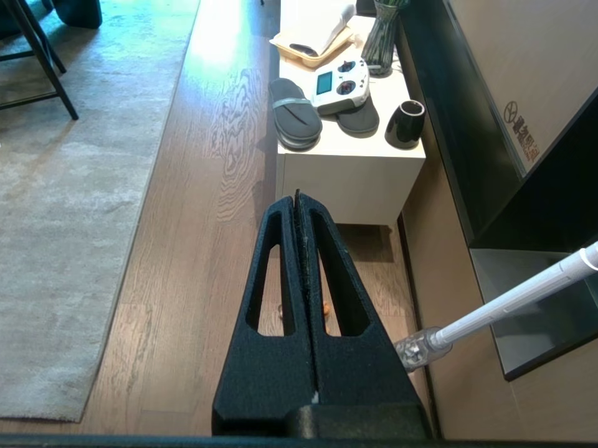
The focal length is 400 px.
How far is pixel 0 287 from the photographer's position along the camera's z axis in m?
1.160

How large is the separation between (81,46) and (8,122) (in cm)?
61.2

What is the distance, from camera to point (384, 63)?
126.2 centimetres

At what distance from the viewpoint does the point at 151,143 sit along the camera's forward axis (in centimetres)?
158.1

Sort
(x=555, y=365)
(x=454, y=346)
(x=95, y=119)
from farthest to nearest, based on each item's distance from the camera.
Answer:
(x=95, y=119) → (x=454, y=346) → (x=555, y=365)

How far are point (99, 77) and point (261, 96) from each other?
78.3 centimetres

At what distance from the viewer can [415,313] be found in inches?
49.55

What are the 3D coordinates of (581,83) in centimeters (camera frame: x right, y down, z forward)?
(44.8, -22.6, 67.4)

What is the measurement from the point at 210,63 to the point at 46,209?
3.492 feet

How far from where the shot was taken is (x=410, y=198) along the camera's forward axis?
1.339 metres

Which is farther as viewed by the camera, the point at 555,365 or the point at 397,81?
the point at 397,81

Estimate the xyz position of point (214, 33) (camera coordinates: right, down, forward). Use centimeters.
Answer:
(-46.4, -103.3, 210.5)

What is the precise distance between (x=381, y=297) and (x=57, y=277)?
103.4cm

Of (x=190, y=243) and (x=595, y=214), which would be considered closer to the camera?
(x=595, y=214)

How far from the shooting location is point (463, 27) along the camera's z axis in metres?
1.021

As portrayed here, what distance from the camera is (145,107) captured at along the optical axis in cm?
171.1

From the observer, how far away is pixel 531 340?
0.784m

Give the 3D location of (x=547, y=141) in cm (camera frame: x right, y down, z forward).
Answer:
(43.9, -14.7, 74.7)

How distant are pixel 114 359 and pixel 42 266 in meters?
0.424

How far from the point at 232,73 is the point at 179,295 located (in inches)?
46.69

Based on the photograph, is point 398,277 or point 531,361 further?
point 398,277

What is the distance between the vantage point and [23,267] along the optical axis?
120.7cm

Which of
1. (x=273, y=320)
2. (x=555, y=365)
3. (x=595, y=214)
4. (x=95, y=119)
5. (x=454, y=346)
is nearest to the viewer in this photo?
(x=555, y=365)
